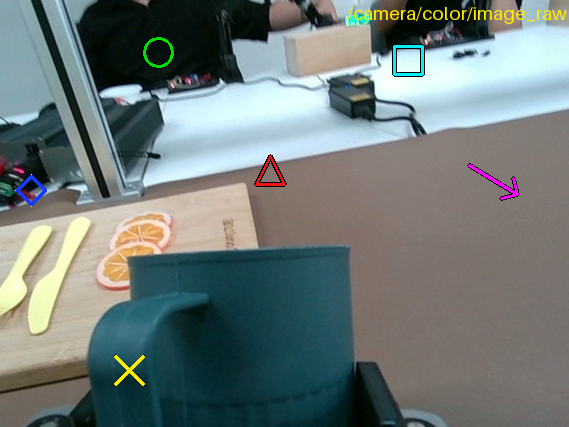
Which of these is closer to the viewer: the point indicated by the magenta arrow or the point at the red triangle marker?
The point indicated by the magenta arrow
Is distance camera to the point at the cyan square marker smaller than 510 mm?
No
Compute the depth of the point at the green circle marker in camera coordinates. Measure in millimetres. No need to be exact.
1310 mm
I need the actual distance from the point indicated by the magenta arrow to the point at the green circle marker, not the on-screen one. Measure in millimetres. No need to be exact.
1167 mm
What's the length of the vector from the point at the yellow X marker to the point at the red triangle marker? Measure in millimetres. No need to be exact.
481 mm
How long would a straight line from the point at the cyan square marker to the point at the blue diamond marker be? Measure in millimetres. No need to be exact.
900 mm
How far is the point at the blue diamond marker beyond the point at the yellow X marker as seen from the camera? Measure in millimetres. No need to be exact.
554 mm
